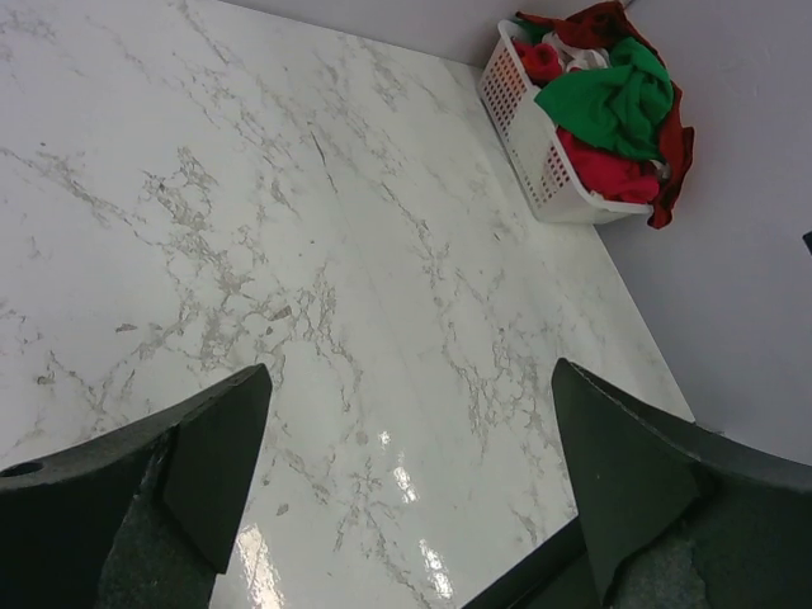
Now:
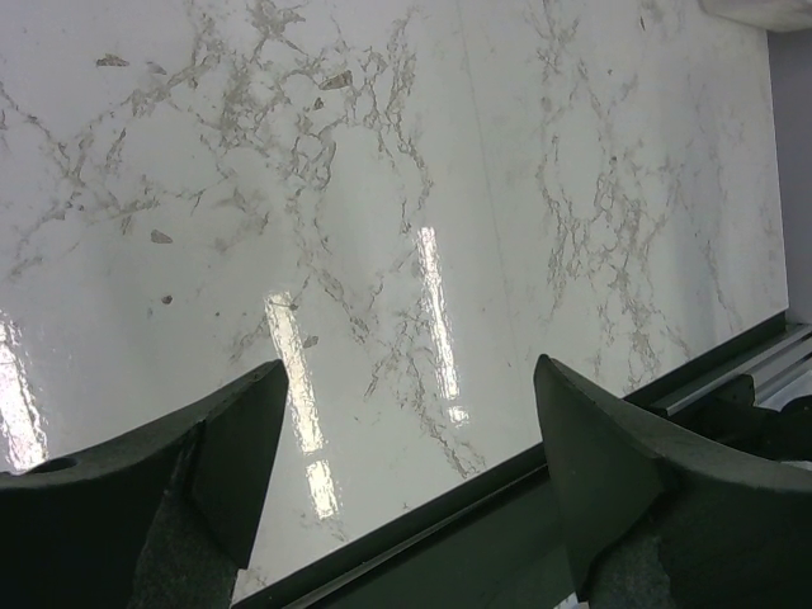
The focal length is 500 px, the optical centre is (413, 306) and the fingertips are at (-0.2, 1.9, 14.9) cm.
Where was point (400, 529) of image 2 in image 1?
out of view
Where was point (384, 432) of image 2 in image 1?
[356, 583]
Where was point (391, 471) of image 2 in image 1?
out of view
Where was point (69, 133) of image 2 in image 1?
[96, 379]
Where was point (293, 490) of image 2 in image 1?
out of view
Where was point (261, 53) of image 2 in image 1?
[226, 305]
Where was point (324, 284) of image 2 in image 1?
[288, 461]
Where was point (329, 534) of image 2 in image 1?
out of view
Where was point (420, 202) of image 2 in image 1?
[355, 386]
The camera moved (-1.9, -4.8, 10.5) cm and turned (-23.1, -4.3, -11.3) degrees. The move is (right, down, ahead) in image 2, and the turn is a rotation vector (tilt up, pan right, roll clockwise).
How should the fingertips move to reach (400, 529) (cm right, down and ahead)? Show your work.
Same point in image 1: out of view, so can't triangulate
Estimated depth ~ 35.6 cm
Right of the camera = (x - centre x) * depth / focal length = (400 - 413) * 35.6 / 500 = -0.9 cm
Down from the camera = (y - centre y) * depth / focal length = (529 - 306) * 35.6 / 500 = 15.9 cm
Offset = (right, down, depth) - fingertips = (-0.9, 15.9, 35.6) - (-0.2, 1.9, 14.9) = (-0.7, 14.0, 20.7) cm
Would closing now pinch that exact spot? no
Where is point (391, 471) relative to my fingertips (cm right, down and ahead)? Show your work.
Same point in image 1: out of view, so can't triangulate
Estimated depth ~ 34.9 cm
Right of the camera = (x - centre x) * depth / focal length = (391 - 413) * 34.9 / 500 = -1.5 cm
Down from the camera = (y - centre y) * depth / focal length = (471 - 306) * 34.9 / 500 = 11.5 cm
Offset = (right, down, depth) - fingertips = (-1.5, 11.5, 34.9) - (-0.2, 1.9, 14.9) = (-1.3, 9.6, 20.0) cm
Would closing now pinch that exact spot? no
